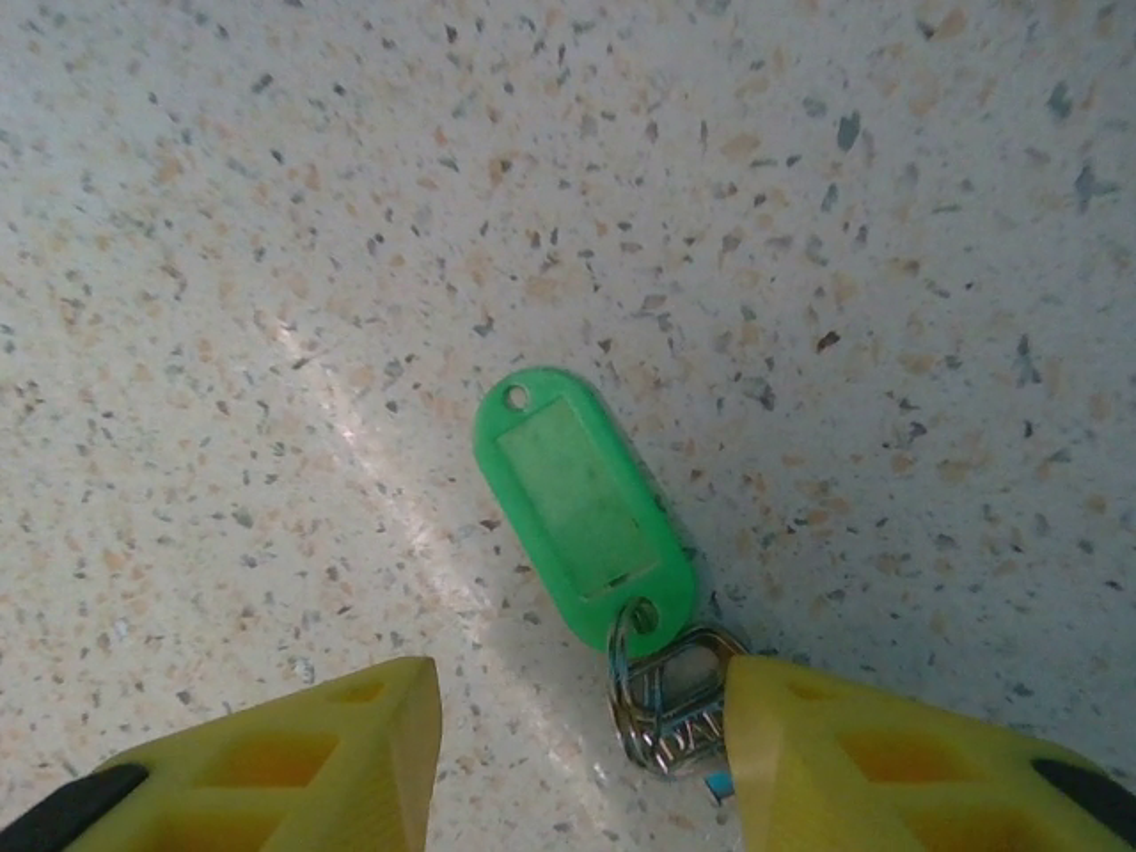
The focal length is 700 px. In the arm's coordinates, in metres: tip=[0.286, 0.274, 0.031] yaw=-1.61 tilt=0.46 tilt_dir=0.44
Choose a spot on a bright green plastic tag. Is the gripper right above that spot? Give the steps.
Bright green plastic tag: pixel (597, 536)
Going straight down, the gripper lands at: (604, 645)
Gap right in the image ≈ -0.001 m
Gap up in the image ≈ 0.017 m
Image right, in the arm's axes = (cos(yaw), sin(yaw)) = (cos(-1.61), sin(-1.61)) = (-0.039, -0.999)
Image up, in the arm's axes = (-sin(yaw), cos(yaw)) = (0.999, -0.039)
Move = gap right × image right + gap up × image up = -0.001 × (-0.039, -0.999) + 0.017 × (0.999, -0.039) = (0.017, 0.000) m
Target = tip + move = (0.286, 0.274) + (0.017, 0.000) = (0.303, 0.274) m
Length of the move = √(0.017² + 0.000²) = 0.017 m
Lined up (within 0.02 m)? 0.017 < 0.02, so yes
